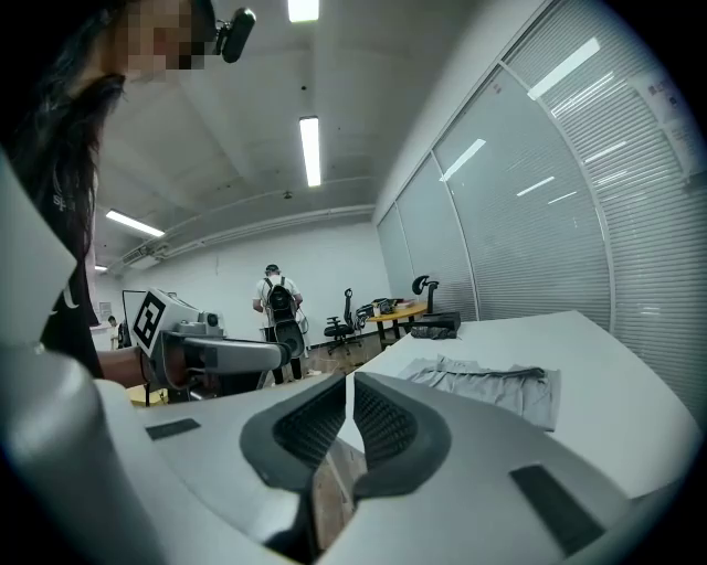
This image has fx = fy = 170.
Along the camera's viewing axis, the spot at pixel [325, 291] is 3.34 metres out.
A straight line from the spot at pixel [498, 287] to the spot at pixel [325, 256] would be 2.95 metres long.
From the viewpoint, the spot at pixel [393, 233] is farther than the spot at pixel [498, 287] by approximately 1.64 metres.
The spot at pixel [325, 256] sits 3.38 metres from the camera.
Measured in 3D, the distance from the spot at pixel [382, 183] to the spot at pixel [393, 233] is 0.92 metres.
